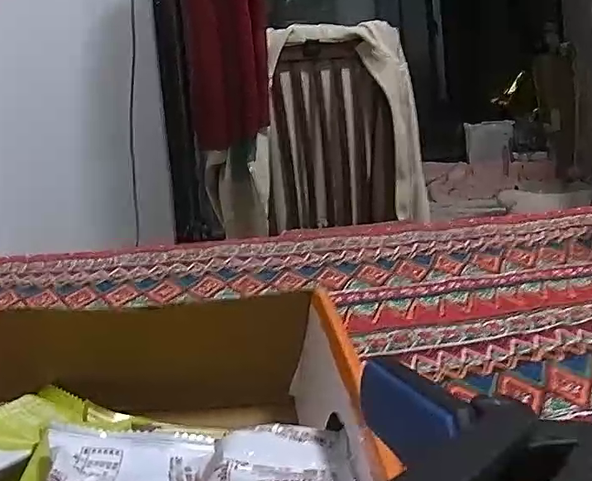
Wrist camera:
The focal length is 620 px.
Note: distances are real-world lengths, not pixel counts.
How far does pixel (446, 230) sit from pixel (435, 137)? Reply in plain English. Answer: Going straight from pixel (435, 137) to pixel (446, 230) covers 302.0 cm.
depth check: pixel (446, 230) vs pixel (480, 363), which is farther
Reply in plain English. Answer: For pixel (446, 230) versus pixel (480, 363), the deeper object is pixel (446, 230).
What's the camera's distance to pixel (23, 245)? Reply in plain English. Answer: Measured from the camera, pixel (23, 245) is 180.7 cm away.
